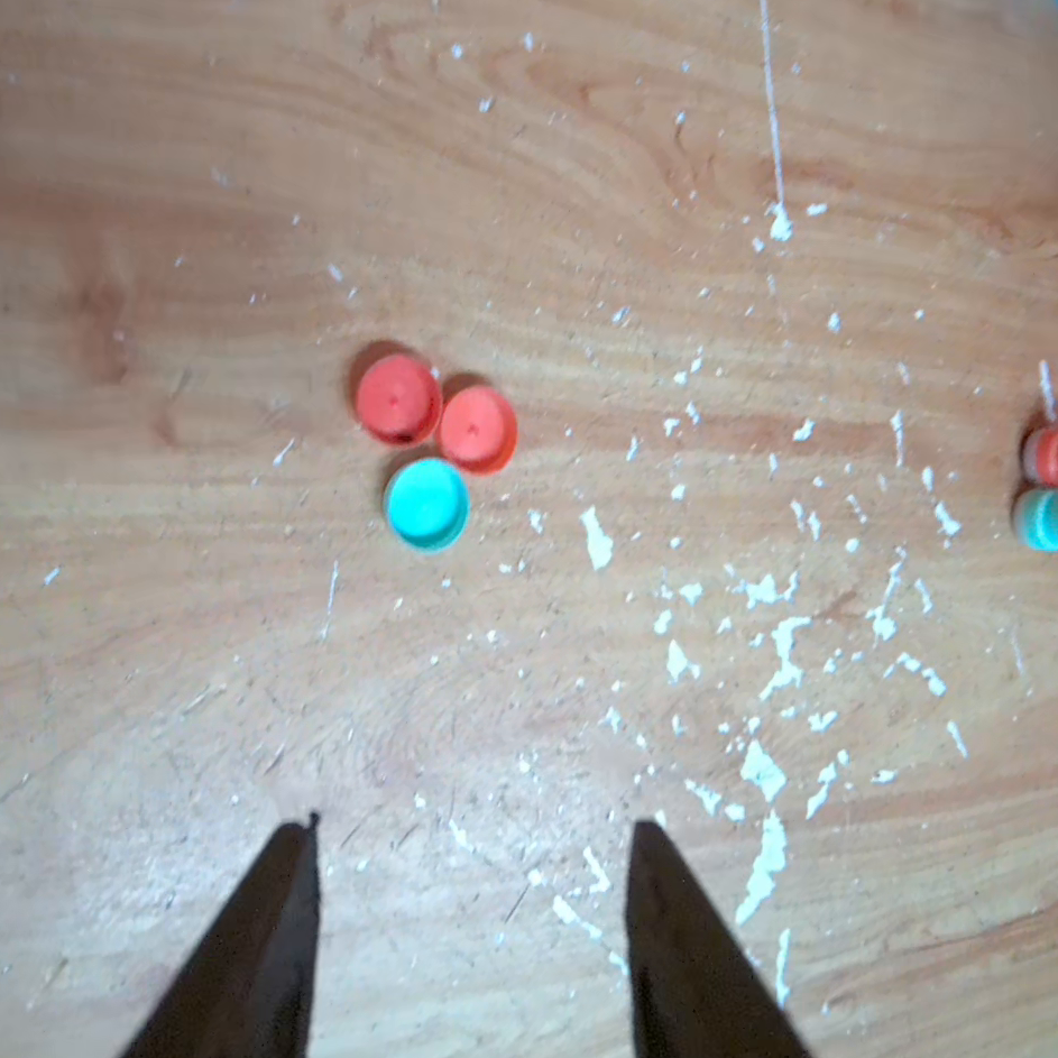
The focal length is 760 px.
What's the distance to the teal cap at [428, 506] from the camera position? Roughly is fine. Roughly 0.23 m
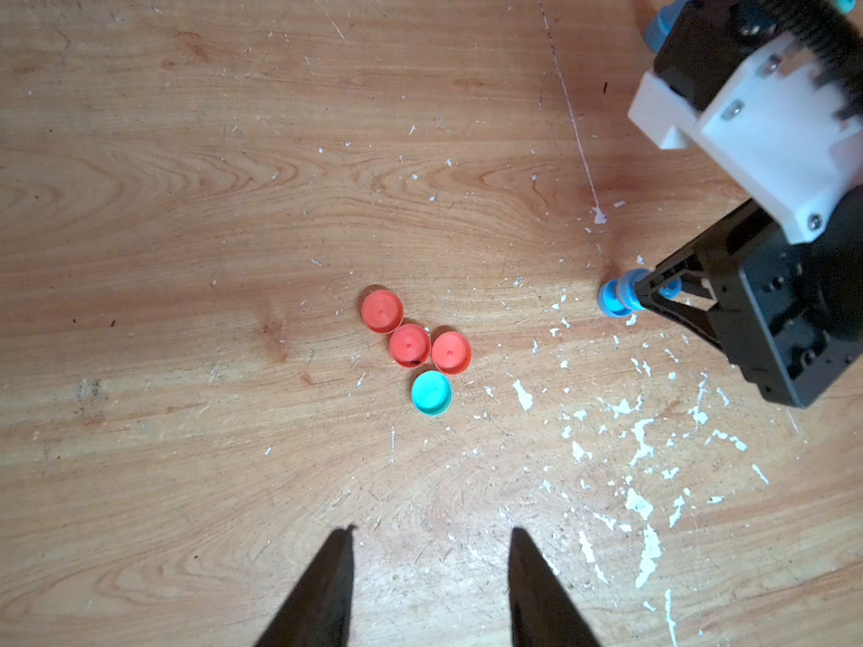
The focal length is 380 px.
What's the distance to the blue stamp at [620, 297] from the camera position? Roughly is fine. Roughly 0.27 m
